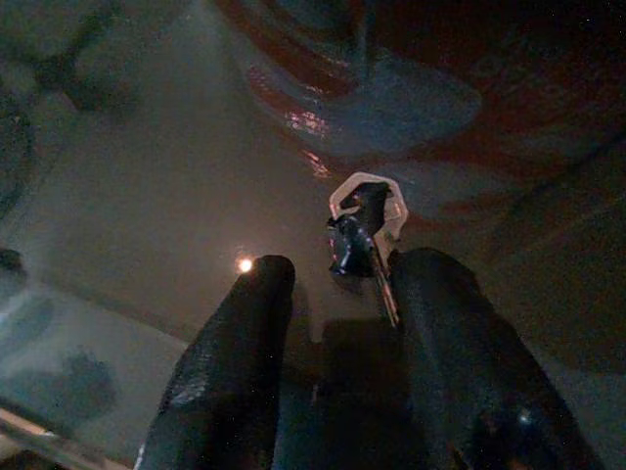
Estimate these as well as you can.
What distance separates the point at x=364, y=233 from the camera? Round it. -> 4in
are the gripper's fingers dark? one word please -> yes
Based on this photo, what's the distance between pixel x=109, y=331 and the point at x=364, y=233? Round it. -> 3in
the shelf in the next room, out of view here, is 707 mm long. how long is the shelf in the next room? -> the shelf in the next room is 707 mm long.
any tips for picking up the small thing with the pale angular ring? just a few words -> grip it gently by the ring
How far does the camera sit from pixel x=77, y=232? Round it. -> 6in
Judging from the image, how far is pixel x=252, y=413 from pixel x=453, y=239? Round it. -> 4in
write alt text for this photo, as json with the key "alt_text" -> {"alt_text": "a dim view of two dark gripper fingers reaching toward a small dark object with a pale angular ring"}
